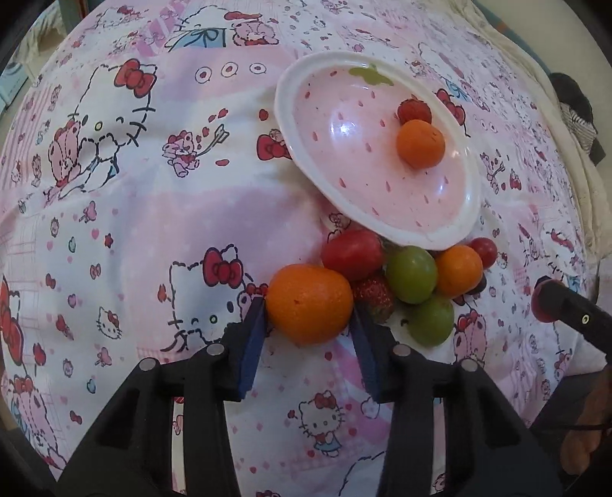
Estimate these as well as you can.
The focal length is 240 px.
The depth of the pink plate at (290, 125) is 13.5 cm.
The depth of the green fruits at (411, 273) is 11.9 cm.
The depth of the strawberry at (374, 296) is 12.4 cm.
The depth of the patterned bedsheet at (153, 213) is 10.5 cm.
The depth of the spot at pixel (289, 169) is 13.9 cm.
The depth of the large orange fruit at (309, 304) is 10.1 cm.
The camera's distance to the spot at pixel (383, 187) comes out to 17.3 cm.
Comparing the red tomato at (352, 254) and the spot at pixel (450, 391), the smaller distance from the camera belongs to the spot at pixel (450, 391).
